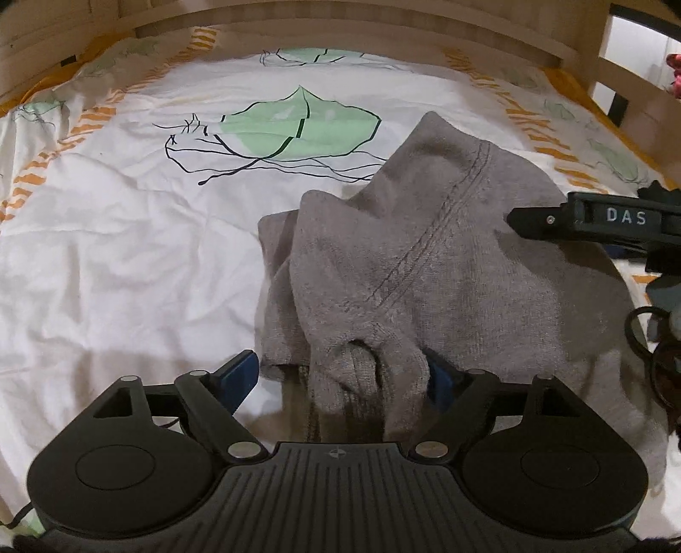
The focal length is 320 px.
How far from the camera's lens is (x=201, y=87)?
460 mm

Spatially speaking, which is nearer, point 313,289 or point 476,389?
point 476,389

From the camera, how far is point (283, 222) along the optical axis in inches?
8.52

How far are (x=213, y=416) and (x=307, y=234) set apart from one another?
0.108m

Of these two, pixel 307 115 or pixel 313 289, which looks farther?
pixel 307 115

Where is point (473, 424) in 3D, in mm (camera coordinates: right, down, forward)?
(33, 34, 67)

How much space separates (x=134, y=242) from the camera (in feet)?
0.703

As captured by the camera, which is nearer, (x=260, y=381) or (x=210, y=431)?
(x=210, y=431)

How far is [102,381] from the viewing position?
139 mm

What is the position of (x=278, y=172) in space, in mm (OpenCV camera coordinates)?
(-55, -104, 283)

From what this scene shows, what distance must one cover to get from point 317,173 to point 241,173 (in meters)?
0.072

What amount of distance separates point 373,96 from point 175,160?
13.52 inches

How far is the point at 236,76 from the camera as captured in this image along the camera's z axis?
1.516 ft

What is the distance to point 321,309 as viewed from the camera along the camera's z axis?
0.139m

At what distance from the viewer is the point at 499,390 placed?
0.270 feet

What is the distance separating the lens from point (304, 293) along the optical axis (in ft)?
0.472

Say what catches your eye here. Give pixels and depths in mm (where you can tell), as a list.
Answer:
- grey knit garment (425,264): 145 mm
- bed sheet (127,255): 205 mm
- black cable (630,334)

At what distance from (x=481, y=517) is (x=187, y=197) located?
0.291 meters
